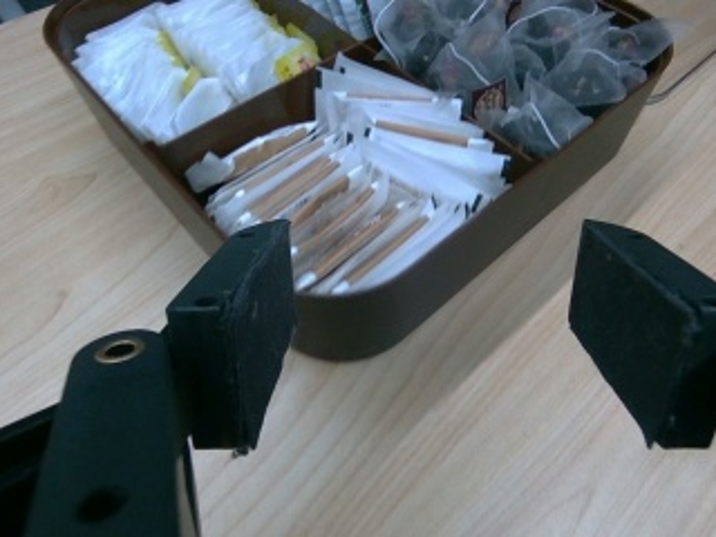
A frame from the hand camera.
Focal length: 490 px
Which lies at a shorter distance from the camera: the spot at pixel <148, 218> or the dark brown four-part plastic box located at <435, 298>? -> dark brown four-part plastic box located at <435, 298>
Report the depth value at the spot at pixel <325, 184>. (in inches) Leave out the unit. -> 8.2
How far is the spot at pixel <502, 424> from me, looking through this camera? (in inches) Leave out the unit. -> 8.0
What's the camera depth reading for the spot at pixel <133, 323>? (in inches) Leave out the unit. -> 9.3
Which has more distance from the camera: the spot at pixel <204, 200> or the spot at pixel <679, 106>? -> spot at pixel <679, 106>
